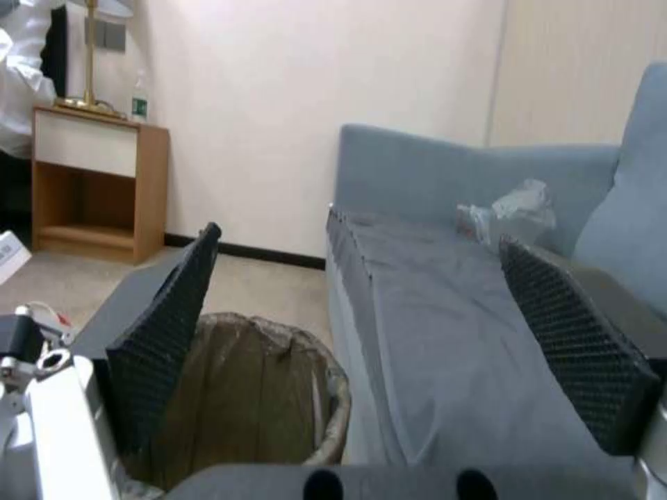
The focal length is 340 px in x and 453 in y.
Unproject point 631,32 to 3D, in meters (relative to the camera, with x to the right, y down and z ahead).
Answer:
(0.832, -0.460, 0.938)

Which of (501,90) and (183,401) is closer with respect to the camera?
(183,401)

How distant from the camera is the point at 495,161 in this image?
1328 mm

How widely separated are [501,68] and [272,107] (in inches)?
43.13

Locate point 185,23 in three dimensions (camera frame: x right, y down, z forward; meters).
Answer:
(-0.645, -0.738, 1.444)

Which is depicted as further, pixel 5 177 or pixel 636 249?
pixel 5 177

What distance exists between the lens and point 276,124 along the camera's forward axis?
61.31 inches

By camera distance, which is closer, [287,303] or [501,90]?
[287,303]

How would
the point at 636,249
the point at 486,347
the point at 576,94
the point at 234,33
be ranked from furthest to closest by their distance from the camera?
the point at 234,33 → the point at 576,94 → the point at 636,249 → the point at 486,347

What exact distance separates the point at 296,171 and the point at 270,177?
0.123 meters

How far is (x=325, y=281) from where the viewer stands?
1591mm

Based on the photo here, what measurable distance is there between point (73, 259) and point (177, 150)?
0.529 meters

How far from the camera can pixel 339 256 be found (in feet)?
2.875

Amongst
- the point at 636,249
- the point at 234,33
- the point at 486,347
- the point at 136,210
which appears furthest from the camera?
the point at 234,33

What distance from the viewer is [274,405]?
412 mm

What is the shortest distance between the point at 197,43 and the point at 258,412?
4.681 feet

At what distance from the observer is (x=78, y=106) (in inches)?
48.37

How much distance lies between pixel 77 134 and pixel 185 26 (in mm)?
560

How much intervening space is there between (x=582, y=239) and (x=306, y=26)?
48.81 inches

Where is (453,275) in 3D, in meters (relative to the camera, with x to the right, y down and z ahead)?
(0.226, 0.035, 0.643)

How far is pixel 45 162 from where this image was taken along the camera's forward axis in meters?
1.206

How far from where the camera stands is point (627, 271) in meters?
0.676

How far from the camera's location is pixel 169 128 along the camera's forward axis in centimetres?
150.5
